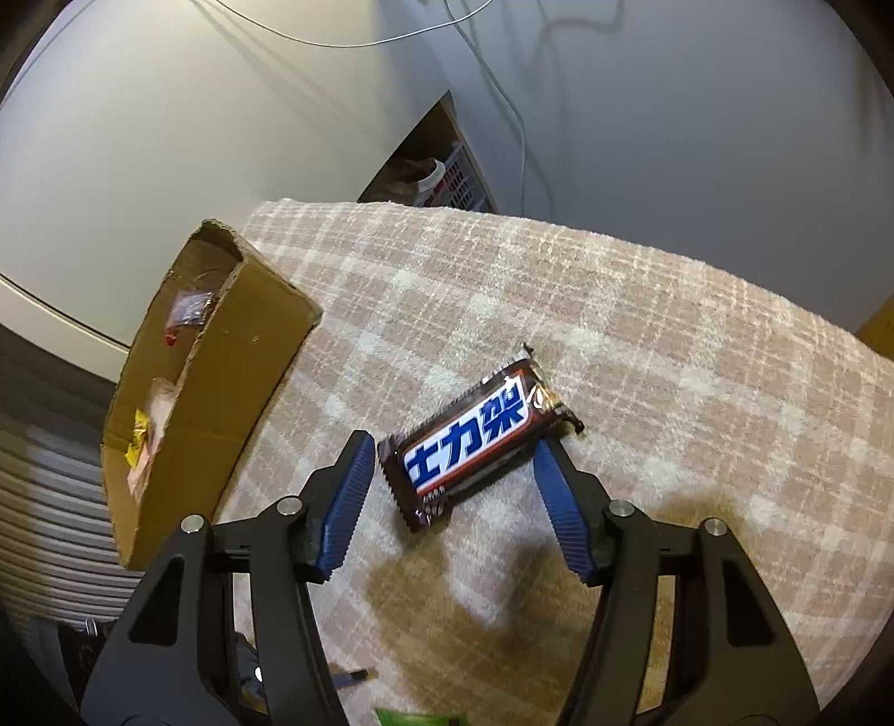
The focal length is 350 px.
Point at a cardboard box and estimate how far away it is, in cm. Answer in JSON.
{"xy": [224, 369], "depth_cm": 15.7}
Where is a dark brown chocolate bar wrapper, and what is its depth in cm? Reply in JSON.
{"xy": [545, 417], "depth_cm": 11.0}
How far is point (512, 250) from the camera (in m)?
0.161
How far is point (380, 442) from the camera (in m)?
0.145
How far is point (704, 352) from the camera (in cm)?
10.8
